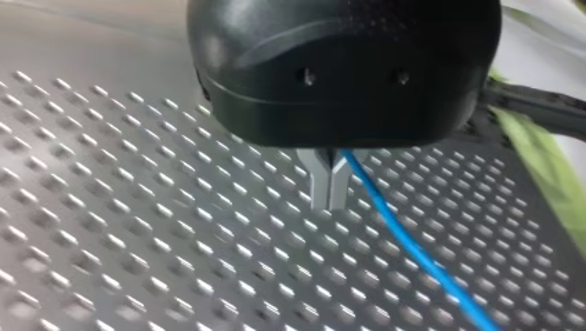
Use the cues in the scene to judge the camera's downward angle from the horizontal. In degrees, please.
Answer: 44 deg
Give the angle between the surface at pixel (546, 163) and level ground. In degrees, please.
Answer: 7 deg
